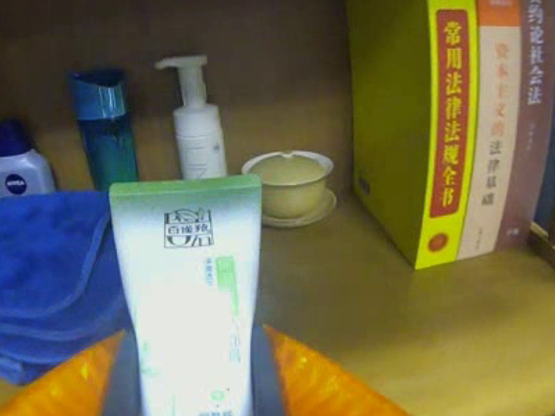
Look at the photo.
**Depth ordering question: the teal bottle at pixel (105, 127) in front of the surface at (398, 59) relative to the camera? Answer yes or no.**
no

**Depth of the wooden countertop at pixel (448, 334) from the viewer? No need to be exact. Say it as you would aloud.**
thirty-eight centimetres

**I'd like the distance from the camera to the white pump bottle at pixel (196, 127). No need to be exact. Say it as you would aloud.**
fifty-one centimetres

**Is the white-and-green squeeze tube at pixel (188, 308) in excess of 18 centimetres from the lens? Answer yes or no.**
no

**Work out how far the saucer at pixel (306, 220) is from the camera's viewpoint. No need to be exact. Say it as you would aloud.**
fifty-seven centimetres

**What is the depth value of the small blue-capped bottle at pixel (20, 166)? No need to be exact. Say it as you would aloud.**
fifty-one centimetres

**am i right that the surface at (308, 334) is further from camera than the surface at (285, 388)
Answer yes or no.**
yes

